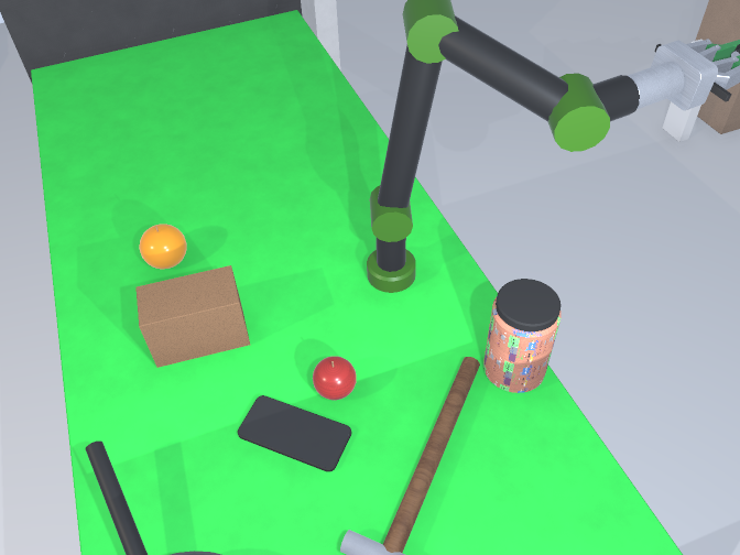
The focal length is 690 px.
sensor-to-phone at [295, 433] distance:
922 millimeters.
the spot at pixel [731, 334] camera range:
1975 millimeters.
closest between the jar at [521, 335] and the spot at pixel [0, 325]:
The jar at [521, 335].
the box at [192, 316] depth from viewpoint:
954 millimeters.
Euclidean distance the jar at [521, 335] to the box at [192, 316]:
447 millimeters.
depth reading for the spot at pixel [650, 441]:
1757 millimeters.
the spot at pixel [570, 135] depth estimate:
762 millimeters.
estimated 3D distance, the phone at [295, 433] to the spot at pixel [650, 441]:
1177 millimeters.
